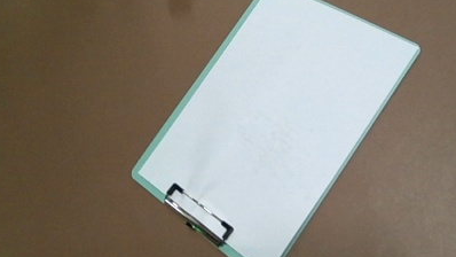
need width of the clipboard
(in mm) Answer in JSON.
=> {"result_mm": 304}
